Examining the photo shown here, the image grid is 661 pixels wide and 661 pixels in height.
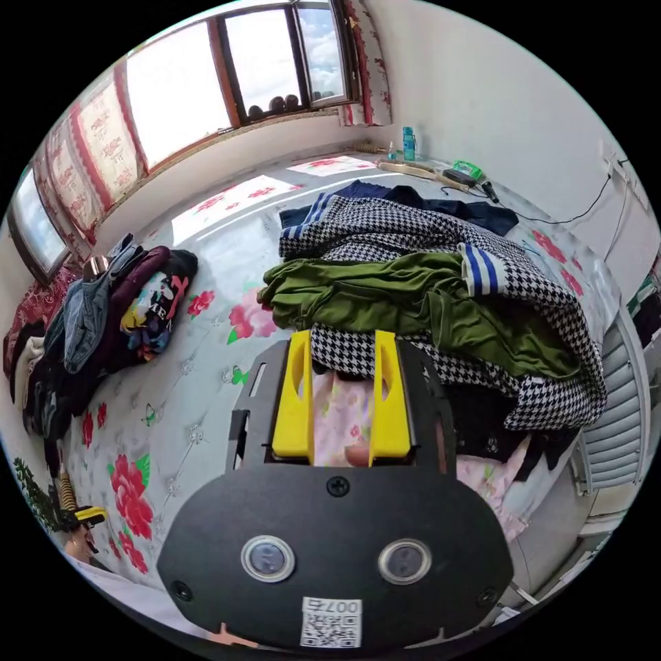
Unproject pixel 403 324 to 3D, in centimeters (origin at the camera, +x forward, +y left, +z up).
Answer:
(26.0, -10.4, 1.8)

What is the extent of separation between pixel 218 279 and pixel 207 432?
0.385m

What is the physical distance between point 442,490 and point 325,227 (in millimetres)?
441

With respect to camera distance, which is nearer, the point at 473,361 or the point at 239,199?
the point at 473,361

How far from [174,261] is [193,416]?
0.402m

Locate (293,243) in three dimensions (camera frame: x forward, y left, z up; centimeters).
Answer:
(38.8, 7.9, 20.4)

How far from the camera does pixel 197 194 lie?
1.034 metres

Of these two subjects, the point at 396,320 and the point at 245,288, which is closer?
the point at 396,320

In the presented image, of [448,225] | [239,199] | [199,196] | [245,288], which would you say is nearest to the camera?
[448,225]

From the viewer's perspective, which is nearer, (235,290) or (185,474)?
(185,474)

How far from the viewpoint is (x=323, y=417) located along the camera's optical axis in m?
0.263

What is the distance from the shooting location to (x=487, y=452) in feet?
0.607

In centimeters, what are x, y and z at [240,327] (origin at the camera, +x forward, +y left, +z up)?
(37.2, 18.4, 2.0)

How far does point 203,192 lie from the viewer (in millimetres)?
1057

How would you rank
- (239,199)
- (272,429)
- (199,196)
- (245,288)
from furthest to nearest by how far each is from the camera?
(199,196) → (239,199) → (245,288) → (272,429)

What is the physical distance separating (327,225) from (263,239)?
0.847ft

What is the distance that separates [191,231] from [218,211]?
0.581ft

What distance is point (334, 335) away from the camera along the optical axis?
28.9cm

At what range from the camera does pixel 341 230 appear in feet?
1.194

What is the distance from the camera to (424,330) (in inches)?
9.91

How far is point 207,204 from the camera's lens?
0.865 metres

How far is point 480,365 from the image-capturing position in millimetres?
223

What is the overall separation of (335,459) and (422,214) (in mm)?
495
